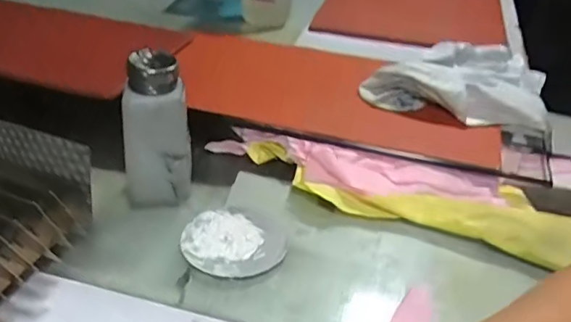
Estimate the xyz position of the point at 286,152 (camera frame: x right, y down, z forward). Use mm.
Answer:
(1, -8, 571)

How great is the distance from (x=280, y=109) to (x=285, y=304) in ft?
1.358

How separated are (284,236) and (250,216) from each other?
0.128ft

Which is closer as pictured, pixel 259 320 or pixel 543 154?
pixel 259 320

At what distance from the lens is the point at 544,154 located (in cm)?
59.1

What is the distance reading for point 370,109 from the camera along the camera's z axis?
64.6 centimetres

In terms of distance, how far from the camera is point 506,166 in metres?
0.577

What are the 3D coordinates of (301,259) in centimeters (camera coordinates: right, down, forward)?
(1.3, 7.8, 44.8)

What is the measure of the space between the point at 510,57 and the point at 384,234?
33.4cm

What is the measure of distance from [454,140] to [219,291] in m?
0.338

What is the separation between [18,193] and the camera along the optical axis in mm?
437

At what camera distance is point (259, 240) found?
18.24 inches

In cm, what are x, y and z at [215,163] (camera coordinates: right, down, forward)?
(-7.1, 0.3, 57.1)

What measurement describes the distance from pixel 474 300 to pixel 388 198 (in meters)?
0.122

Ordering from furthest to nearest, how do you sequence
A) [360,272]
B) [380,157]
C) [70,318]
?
1. [380,157]
2. [360,272]
3. [70,318]

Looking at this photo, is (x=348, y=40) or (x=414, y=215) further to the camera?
(x=348, y=40)

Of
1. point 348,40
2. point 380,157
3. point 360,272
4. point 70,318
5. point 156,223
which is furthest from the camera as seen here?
point 348,40

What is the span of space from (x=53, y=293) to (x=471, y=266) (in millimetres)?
325

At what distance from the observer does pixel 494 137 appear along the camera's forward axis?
61.5 centimetres

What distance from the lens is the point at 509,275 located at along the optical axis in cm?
45.6

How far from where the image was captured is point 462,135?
613mm

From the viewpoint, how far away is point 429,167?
54.1cm

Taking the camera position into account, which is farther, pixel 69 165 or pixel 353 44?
pixel 353 44
